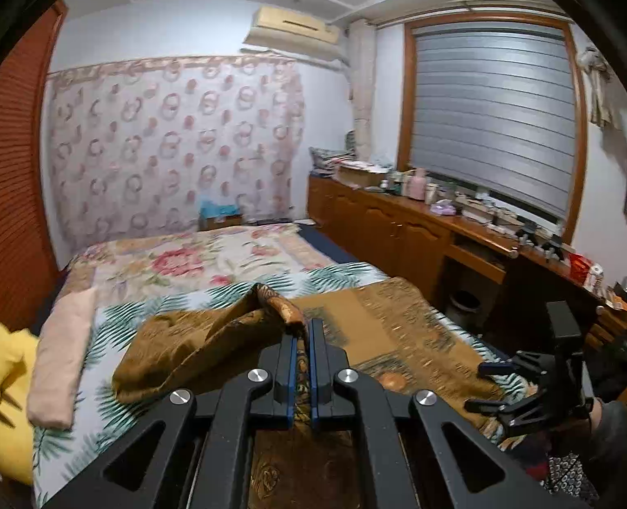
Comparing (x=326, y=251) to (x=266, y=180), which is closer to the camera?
(x=326, y=251)

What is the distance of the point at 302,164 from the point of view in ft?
7.593

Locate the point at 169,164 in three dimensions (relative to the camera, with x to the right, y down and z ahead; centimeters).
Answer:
(-111.4, -72.1, 165.6)

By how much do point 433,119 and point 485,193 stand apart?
2.354 feet

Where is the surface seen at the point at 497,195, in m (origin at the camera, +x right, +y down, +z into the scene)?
(1.271, -0.417, 1.366)

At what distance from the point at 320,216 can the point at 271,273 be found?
1.385 metres

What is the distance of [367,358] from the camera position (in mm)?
319

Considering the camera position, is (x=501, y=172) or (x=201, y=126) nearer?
(x=501, y=172)

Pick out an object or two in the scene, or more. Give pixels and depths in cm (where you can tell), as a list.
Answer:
- palm-leaf sheet [106,330]: 28.6 cm
- floral quilt [187,260]: 108.2 cm
- cloth [212,338]
- pink pillow [61,354]
- yellow plush [3,391]
- wooden cabinet [412,232]: 150.3 cm

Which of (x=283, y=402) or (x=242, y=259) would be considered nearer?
(x=283, y=402)

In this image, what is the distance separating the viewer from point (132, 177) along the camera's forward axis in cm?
151.3

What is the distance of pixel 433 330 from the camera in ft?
1.254

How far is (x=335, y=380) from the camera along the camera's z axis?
0.246 feet

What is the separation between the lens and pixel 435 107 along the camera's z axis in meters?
1.598

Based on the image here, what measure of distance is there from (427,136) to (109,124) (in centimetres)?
248.4

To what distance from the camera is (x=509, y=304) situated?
790 mm

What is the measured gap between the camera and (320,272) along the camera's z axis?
0.549 metres

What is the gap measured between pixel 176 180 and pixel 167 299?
1.720m
